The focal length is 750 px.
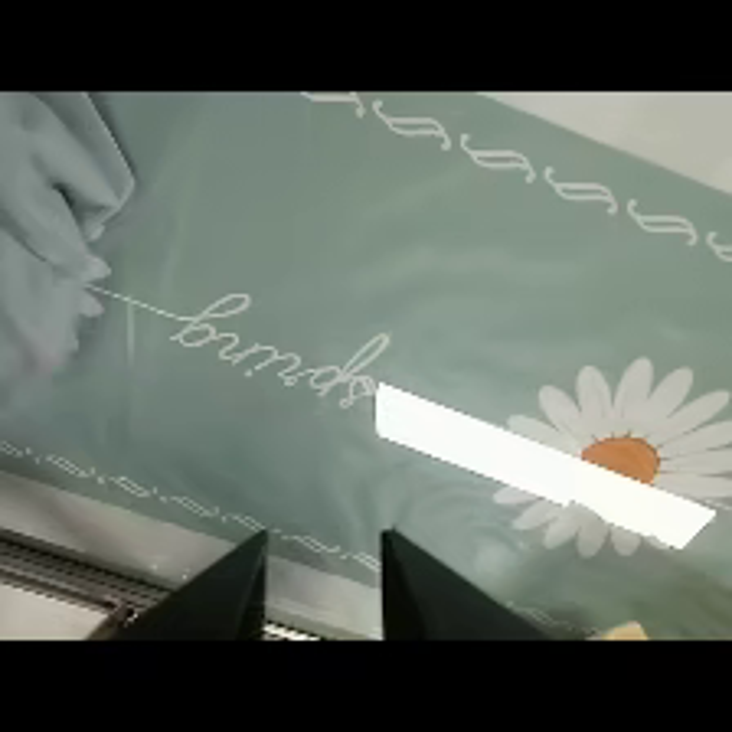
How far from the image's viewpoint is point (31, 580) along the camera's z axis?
0.488m

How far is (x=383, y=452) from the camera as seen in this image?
15.36 inches

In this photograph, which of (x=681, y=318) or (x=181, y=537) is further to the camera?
(x=181, y=537)

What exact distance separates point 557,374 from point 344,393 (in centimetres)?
10.1

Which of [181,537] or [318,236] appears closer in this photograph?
[318,236]

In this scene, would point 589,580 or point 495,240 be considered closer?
point 495,240

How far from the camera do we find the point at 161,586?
1.595 feet

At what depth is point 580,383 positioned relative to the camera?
0.347 meters

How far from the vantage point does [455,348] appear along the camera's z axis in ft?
1.134

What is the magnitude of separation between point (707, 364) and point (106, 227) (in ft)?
0.894

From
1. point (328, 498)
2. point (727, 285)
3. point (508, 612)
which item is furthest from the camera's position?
point (328, 498)

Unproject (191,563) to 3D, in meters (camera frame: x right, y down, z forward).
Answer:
(-0.079, 0.098, 0.468)

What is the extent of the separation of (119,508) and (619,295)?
0.974ft

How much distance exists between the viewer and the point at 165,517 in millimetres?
446

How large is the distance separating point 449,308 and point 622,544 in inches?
6.74

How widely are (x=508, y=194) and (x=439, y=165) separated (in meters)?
0.030

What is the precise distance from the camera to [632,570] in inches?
16.28

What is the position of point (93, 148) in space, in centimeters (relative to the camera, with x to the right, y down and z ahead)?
(-9.3, -10.7, 31.0)

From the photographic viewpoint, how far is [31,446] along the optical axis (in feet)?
1.384

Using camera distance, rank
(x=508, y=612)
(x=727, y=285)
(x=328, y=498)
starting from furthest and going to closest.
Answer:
(x=328, y=498) → (x=727, y=285) → (x=508, y=612)

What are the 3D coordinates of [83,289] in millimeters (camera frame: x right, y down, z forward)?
(-108, -55, 346)

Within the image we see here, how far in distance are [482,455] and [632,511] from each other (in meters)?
0.085

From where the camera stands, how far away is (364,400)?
0.372 meters
